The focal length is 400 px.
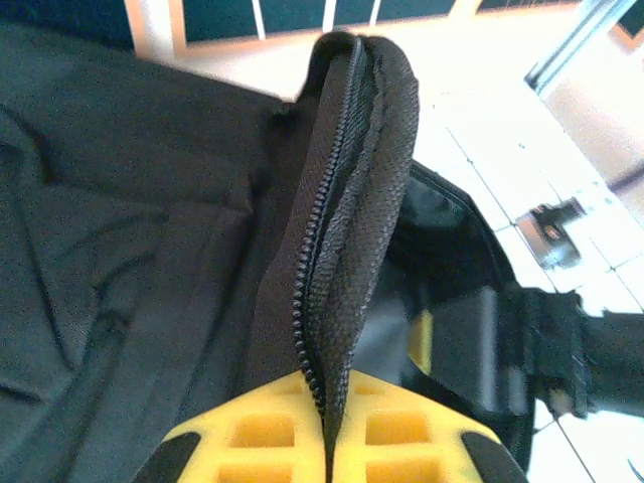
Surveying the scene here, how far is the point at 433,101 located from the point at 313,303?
1.838 ft

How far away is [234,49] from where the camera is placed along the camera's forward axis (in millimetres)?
379

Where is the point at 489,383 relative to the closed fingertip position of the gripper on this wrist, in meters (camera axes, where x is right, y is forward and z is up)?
(0.084, 0.106, -0.036)

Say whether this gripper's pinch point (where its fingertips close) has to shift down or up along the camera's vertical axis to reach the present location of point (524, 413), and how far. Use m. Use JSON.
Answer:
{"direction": "down", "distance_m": 0.052}

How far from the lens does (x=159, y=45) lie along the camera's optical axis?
1.121 feet

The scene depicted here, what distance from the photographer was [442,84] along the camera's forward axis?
1.932ft

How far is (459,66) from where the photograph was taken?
57.0 cm

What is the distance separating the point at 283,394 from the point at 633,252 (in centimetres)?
61.2

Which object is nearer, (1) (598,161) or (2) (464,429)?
(2) (464,429)

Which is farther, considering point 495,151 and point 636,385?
point 495,151

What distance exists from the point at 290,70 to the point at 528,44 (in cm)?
40.1

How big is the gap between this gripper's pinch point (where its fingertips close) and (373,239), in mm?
42

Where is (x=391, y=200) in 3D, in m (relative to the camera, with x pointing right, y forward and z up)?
(0.014, 0.075, 0.008)

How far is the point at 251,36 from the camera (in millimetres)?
375

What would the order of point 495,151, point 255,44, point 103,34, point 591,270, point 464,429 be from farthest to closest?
point 495,151
point 591,270
point 255,44
point 103,34
point 464,429

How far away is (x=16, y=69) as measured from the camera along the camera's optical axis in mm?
293

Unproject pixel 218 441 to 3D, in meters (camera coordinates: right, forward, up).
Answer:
(-0.016, 0.063, -0.031)

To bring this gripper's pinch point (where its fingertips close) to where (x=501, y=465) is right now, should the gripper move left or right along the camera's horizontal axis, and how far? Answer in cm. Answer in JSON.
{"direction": "right", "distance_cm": 2.5}

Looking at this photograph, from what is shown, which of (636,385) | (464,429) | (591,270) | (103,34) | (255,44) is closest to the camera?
(464,429)

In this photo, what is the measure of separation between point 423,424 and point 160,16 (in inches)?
14.28

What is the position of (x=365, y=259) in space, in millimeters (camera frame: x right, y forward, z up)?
(8, 71, -3)

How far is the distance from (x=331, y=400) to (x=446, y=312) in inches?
6.85

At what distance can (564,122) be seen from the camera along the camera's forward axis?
0.658 meters

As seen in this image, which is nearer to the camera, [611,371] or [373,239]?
[373,239]

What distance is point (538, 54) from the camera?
63.8cm

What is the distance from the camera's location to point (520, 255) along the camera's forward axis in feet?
1.566

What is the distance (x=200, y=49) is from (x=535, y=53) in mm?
542
